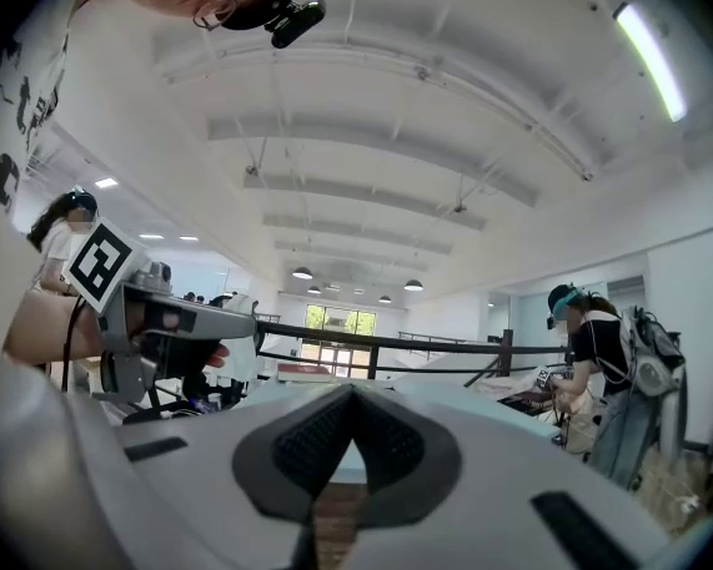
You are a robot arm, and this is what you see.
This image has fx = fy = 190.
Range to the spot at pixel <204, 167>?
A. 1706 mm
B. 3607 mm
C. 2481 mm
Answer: C.
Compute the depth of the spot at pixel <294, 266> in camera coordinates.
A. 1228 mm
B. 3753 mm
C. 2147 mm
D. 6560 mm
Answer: D.
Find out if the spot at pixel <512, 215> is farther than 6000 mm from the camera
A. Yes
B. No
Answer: B.
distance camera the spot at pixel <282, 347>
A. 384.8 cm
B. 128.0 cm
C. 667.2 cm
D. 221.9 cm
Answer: C.
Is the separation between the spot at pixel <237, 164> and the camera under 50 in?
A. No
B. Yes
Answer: A.
